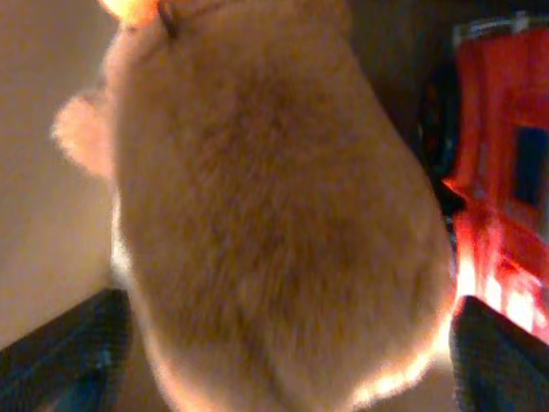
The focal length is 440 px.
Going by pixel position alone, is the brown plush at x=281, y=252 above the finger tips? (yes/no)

Yes

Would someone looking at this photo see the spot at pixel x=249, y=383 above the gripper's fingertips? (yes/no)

No

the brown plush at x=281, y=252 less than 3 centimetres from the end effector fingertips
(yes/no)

Yes

